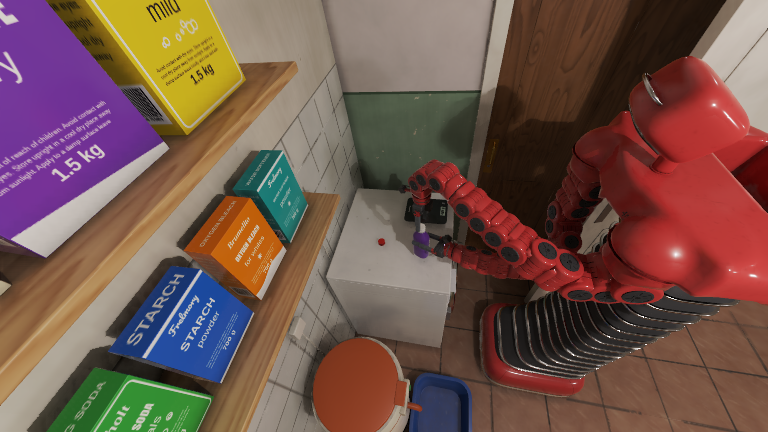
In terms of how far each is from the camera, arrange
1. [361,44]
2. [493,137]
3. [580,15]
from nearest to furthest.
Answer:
[580,15]
[361,44]
[493,137]

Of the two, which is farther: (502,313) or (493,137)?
(502,313)

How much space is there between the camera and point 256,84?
0.494m

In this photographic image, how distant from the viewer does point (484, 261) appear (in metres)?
1.013

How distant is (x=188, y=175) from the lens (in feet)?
1.115

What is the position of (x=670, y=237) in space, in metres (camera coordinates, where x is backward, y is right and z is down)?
(-0.532, 0.556, 0.042)

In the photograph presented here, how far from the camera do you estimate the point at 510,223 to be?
29.63 inches

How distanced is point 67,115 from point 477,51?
4.043ft

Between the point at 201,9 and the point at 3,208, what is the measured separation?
13.86 inches

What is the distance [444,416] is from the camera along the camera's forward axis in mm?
1575

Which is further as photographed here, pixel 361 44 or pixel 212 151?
pixel 361 44

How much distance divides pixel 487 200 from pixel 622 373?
169.8 centimetres

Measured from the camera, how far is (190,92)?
400mm

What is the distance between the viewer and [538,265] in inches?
27.61

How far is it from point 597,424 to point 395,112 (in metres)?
1.988

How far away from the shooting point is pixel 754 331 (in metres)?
1.681

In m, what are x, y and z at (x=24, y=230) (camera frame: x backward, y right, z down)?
(-0.255, -0.335, 0.014)

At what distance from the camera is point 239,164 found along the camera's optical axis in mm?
724

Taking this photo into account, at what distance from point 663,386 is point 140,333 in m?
2.399

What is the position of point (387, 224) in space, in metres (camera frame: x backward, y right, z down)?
(-1.446, 0.018, 0.045)

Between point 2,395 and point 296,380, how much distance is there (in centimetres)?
107.3

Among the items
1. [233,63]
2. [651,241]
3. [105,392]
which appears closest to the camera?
[105,392]

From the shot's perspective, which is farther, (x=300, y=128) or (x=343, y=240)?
(x=343, y=240)
